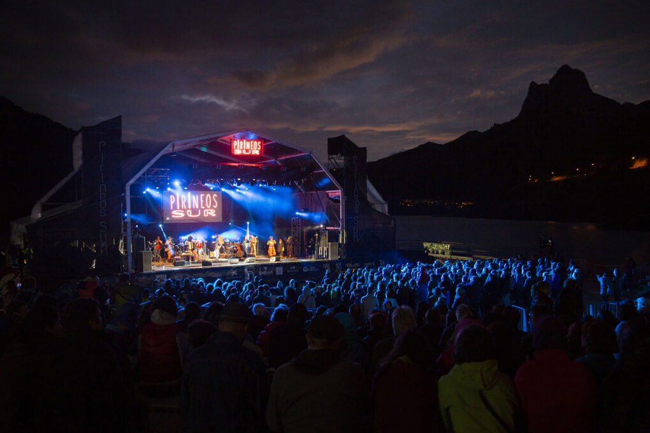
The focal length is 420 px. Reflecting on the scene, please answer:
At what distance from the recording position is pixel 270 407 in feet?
7.07

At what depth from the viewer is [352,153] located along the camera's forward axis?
19.8 meters

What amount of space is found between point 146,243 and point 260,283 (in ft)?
40.2

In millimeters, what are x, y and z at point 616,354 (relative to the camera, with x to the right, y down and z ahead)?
(2557, 1215, 3654)

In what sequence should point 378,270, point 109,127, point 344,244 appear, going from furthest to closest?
point 344,244, point 109,127, point 378,270

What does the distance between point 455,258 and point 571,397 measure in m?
24.0

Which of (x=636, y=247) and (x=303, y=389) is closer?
(x=303, y=389)

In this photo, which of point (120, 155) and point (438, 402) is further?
point (120, 155)

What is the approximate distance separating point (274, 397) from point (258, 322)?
2.17m

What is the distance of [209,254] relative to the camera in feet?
66.8

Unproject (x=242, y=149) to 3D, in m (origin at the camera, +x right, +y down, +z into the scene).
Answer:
(-3.60, -2.94, 18.20)

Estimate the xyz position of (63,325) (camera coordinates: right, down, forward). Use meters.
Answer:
(-1.64, 0.69, 2.62)

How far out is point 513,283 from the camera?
10.5 meters

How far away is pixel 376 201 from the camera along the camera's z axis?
78.5 ft

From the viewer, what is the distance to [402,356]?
7.41ft

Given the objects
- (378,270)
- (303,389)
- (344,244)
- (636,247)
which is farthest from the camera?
(636,247)

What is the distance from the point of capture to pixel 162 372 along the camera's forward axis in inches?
127

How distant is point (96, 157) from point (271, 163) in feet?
28.6

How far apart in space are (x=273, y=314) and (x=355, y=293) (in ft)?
12.8

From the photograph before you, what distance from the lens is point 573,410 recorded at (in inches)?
89.2

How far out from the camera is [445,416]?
2176 mm

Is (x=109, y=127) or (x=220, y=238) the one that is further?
(x=220, y=238)

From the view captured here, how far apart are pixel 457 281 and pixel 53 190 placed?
636 inches
